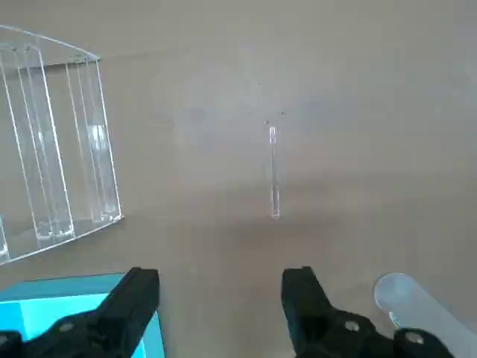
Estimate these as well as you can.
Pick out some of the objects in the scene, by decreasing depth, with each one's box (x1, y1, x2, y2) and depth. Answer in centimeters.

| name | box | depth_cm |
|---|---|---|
| blue box | [0, 274, 165, 358] | 62.6 |
| translucent white plastic object | [0, 25, 121, 263] | 58.1 |
| translucent white plastic object | [268, 125, 280, 219] | 54.3 |
| translucent white plastic object | [374, 273, 477, 358] | 48.3 |

